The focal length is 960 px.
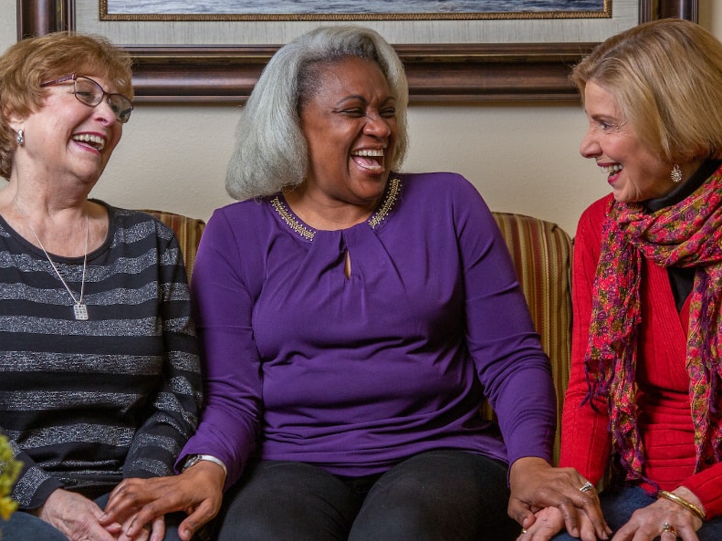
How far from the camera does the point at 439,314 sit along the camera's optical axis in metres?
1.74

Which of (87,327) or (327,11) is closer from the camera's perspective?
(87,327)

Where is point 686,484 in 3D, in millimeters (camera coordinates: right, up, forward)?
(492, -324, 1451)

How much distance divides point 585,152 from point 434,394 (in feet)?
1.65

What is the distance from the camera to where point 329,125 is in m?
1.84

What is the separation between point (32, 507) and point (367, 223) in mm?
780

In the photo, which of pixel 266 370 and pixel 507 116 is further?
pixel 507 116

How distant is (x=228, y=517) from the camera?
153 cm

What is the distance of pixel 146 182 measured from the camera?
88.7 inches

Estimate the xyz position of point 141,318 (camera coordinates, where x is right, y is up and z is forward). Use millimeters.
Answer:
(-383, -85, 1665)

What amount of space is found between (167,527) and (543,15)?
4.63ft

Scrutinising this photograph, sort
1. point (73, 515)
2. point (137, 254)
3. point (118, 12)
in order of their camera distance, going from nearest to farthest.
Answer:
point (73, 515), point (137, 254), point (118, 12)

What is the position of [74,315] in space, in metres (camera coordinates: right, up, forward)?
(-0.49, -0.08, 1.63)

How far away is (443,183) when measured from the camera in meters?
1.86

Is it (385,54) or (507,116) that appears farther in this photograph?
(507,116)

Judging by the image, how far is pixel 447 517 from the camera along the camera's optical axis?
4.83ft

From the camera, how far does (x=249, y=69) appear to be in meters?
2.20

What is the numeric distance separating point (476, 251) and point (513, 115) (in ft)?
1.93

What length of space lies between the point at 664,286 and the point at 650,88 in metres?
0.34

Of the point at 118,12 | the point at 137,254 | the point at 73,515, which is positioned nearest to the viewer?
the point at 73,515

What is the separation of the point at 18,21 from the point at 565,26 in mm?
1248

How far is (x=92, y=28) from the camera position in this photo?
2.19m

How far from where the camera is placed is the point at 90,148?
5.58ft
